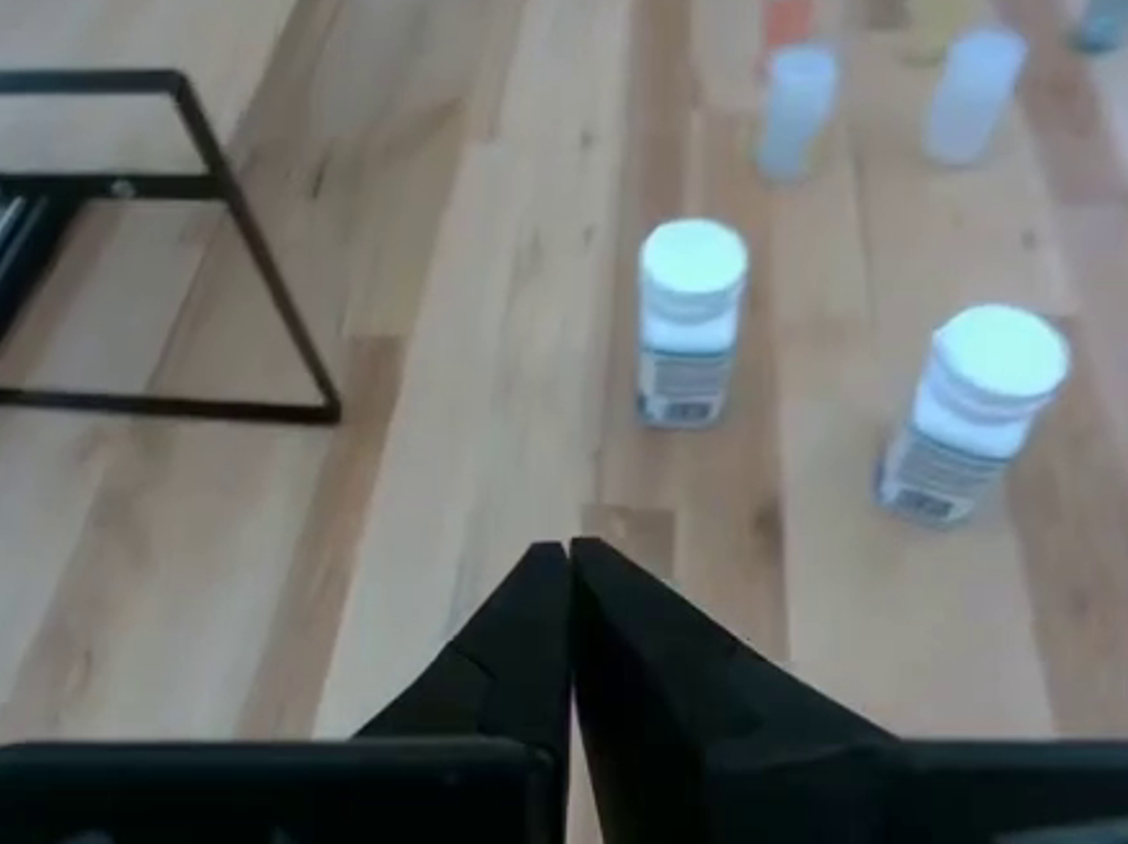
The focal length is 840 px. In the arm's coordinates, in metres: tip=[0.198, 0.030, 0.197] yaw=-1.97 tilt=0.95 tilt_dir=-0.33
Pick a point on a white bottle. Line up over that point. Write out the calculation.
White bottle: pixel (997, 364)
Spot straight below the gripper: (581, 840)
Offset right in the picture ≈ 0.145 m
Offset up in the picture ≈ 0.126 m
Picture right, in the arm's axes = (cos(yaw), sin(yaw)) = (cos(-1.97), sin(-1.97)) = (-0.389, -0.921)
Picture up, in the arm's axes = (-sin(yaw), cos(yaw)) = (0.921, -0.389)
Move = offset right × picture right + offset up × picture up = 0.145 × (-0.389, -0.921) + 0.126 × (0.921, -0.389) = (0.060, -0.183) m
New position = tip + move = (0.198, 0.030) + (0.060, -0.183) = (0.258, -0.153) m
Distance to move = √(0.060² + (-0.183)²) = 0.193 m
Lined up before the move (within 0.02 m)? 0.193 ≥ 0.02, so no
